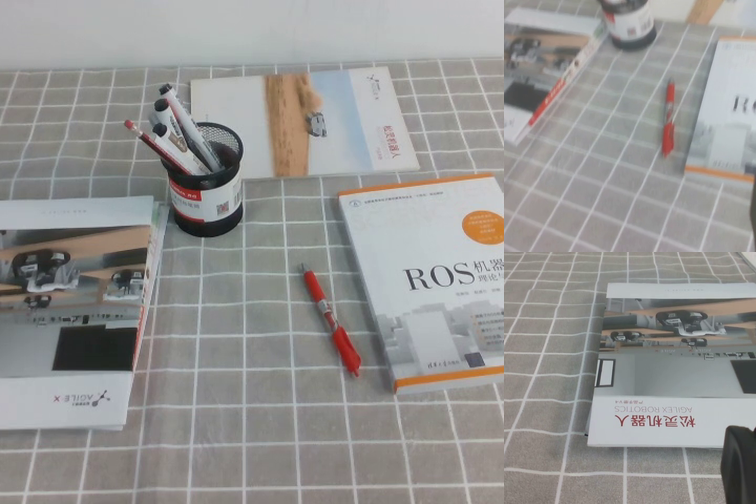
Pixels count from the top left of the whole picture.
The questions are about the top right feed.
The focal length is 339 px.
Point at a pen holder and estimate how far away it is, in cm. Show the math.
Location: (629, 20)
Edge pixels: (605, 22), (651, 13)
Size in the image = √((651 - 605)² + (22 - 13)²) = 47 px
True size ≈ 7.8 cm
Depth = focal length × true size / size in the image = 339 × 7.8 / 47 = 56.3 cm
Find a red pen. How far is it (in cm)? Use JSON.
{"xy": [669, 119], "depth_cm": 48.9}
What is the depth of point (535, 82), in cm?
55.8
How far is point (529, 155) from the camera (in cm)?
49.9
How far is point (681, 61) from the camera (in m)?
0.557
